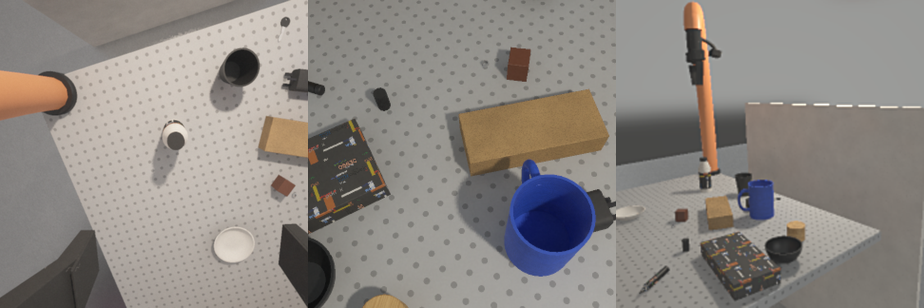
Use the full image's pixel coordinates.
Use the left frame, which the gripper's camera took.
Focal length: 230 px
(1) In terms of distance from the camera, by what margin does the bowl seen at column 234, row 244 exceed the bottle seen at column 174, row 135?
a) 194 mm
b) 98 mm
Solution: a)
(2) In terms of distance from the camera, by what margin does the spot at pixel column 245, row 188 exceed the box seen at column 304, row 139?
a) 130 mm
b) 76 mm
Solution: b)
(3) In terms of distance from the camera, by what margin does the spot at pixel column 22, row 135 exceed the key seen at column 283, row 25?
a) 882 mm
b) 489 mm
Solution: a)
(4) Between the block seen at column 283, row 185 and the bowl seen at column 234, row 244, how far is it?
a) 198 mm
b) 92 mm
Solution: a)
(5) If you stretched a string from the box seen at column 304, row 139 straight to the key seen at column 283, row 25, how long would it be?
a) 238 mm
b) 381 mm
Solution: a)
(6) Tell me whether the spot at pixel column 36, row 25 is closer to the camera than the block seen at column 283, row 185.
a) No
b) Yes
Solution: a)
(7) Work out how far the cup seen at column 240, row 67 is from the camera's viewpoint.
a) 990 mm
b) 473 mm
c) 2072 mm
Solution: b)
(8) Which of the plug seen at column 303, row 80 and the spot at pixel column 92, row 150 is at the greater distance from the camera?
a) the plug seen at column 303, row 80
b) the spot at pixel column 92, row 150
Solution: b)
